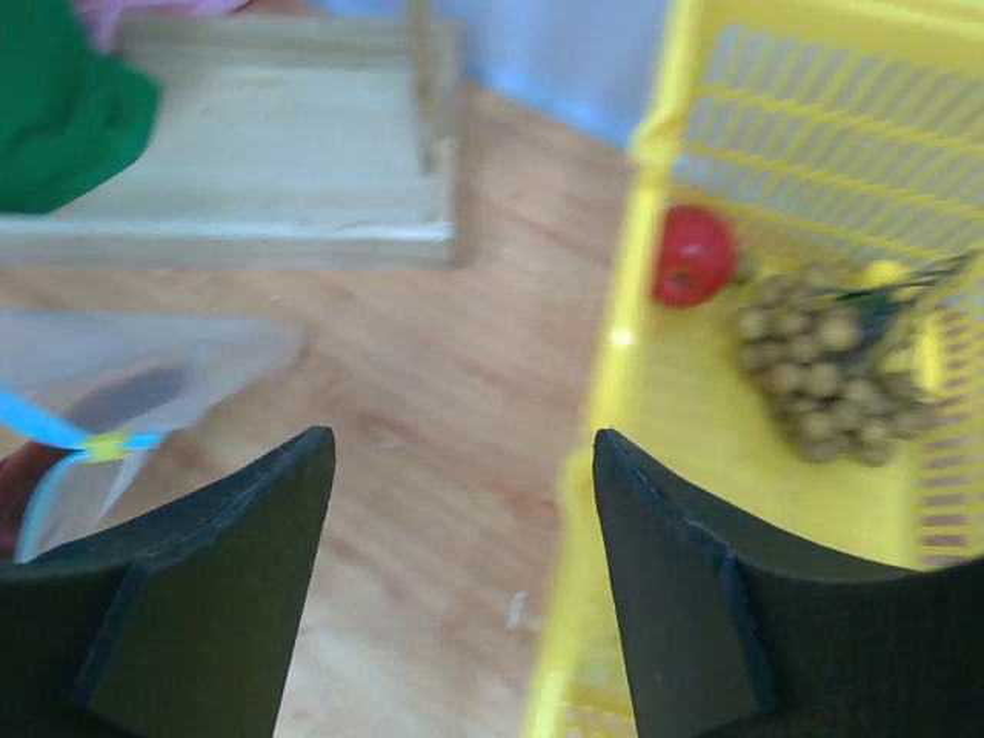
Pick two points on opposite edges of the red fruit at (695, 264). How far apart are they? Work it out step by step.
True span ≈ 7.6 cm
Edges: (688, 306), (705, 209)
Span in the image = √((705 − 688)² + (306 − 209)²) = 98 px
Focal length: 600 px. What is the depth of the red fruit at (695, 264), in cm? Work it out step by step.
Depth = focal length × true span ÷ span in the image = 600 × 7.6 ÷ 98 = 46.5 cm
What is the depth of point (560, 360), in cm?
50.1
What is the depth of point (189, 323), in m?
0.50
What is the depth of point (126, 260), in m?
0.51
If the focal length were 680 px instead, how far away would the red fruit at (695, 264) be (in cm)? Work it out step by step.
Depth = focal length × true span ÷ span in the image = 680 × 7.6 ÷ 98 = 52.7 cm
